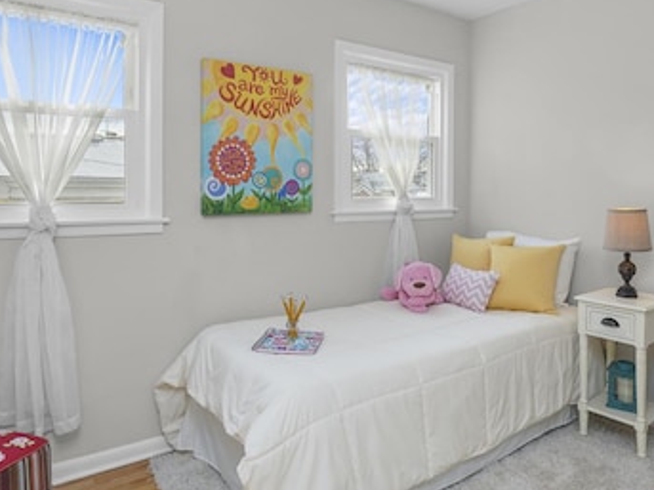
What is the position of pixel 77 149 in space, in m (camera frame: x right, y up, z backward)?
(-1.11, 0.45, -2.48)

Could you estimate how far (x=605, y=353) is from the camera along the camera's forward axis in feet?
9.60

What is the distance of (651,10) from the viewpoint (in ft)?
8.58

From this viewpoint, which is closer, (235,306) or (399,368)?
(399,368)

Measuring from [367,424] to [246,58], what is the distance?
77.6 inches

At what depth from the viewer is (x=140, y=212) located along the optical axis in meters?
2.68

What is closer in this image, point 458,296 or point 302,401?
point 302,401

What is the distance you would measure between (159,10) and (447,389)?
2.26 m

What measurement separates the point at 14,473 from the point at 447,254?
109 inches

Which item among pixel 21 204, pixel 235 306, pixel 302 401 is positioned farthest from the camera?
pixel 235 306

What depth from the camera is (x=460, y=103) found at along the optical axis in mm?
3734

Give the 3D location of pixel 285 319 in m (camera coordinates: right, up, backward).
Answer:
(-0.21, -0.39, -2.92)

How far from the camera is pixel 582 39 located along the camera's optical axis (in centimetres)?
297

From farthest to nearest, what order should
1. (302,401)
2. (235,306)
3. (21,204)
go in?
(235,306)
(21,204)
(302,401)

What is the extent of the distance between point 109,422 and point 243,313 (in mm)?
777

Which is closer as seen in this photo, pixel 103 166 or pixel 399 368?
pixel 399 368

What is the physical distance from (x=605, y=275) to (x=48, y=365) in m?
2.94

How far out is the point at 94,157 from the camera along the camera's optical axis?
2598 millimetres

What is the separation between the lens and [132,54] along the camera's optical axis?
103 inches

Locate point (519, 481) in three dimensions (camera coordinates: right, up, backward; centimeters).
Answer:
(89, -106, -238)

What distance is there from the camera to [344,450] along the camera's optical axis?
1997 millimetres

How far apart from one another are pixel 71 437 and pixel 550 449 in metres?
2.30

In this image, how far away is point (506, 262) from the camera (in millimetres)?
2975
